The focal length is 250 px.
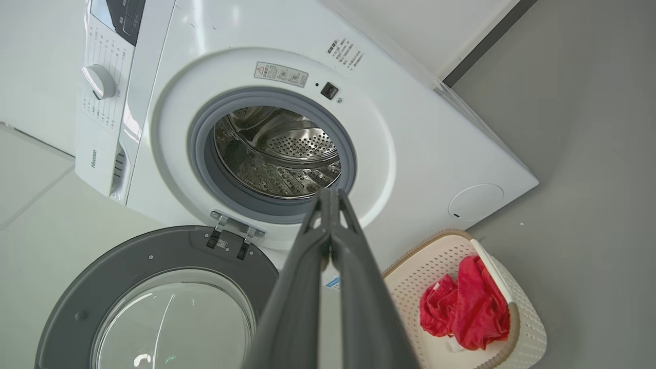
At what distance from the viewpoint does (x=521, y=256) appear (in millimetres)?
507

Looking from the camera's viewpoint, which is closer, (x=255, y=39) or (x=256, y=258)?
(x=255, y=39)

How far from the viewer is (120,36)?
1.191 ft

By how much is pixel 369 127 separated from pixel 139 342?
581 mm

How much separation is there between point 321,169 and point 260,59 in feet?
1.821

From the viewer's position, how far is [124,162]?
1.666 feet

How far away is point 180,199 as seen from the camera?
0.576 meters

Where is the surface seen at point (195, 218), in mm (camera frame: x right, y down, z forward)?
(-322, 83, 610)

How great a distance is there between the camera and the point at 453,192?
1.726 ft

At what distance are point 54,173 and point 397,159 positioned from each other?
5.302 ft

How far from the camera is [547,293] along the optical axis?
44.3 cm

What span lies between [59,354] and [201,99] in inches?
19.85

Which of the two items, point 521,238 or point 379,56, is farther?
point 521,238

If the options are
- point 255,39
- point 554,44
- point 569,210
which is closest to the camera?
point 255,39

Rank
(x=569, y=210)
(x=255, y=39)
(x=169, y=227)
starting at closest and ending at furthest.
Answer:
(x=255, y=39) → (x=569, y=210) → (x=169, y=227)

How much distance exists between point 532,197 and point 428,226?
224 millimetres

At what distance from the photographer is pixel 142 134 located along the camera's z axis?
464mm

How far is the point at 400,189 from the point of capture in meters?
0.522

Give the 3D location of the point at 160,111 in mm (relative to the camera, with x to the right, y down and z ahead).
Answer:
(-298, -129, 441)

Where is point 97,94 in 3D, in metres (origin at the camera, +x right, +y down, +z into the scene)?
(-0.384, -0.150, 0.404)

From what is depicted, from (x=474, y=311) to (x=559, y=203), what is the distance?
27.3 cm

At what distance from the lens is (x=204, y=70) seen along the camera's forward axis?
15.60 inches

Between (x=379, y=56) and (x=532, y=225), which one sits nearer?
(x=379, y=56)
